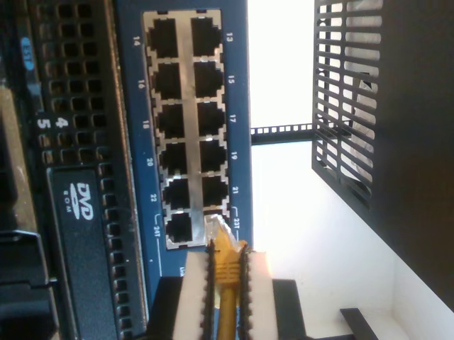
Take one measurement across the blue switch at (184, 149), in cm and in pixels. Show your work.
Actual size ~ 4.3 cm
Endpoints: (131, 151), (250, 148)
Size in pixels = sqrt((250 - 131)**2 + (151 - 148)**2) = 119 px
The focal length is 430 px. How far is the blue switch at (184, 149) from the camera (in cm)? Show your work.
Depth = focal length * actual size / size in pixels = 430 * 4.3 / 119 = 15.5 cm
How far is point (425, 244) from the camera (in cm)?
33.9
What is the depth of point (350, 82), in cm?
45.6
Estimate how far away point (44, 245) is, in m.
0.15
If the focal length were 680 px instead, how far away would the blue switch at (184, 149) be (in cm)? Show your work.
Depth = focal length * actual size / size in pixels = 680 * 4.3 / 119 = 24.6 cm
